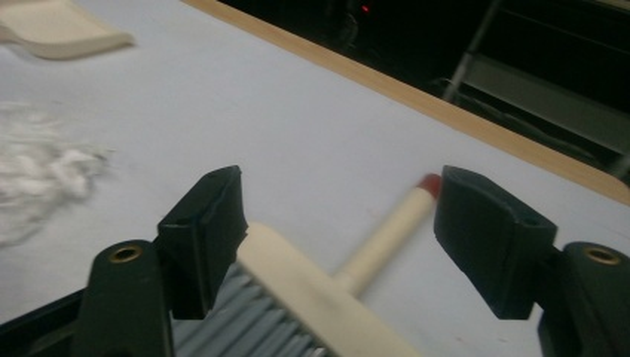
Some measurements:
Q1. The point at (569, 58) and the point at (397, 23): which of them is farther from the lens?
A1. point at (397, 23)

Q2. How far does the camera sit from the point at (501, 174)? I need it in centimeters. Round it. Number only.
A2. 32

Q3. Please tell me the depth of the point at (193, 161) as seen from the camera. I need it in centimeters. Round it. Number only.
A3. 27

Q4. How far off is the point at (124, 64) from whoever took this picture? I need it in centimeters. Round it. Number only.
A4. 36

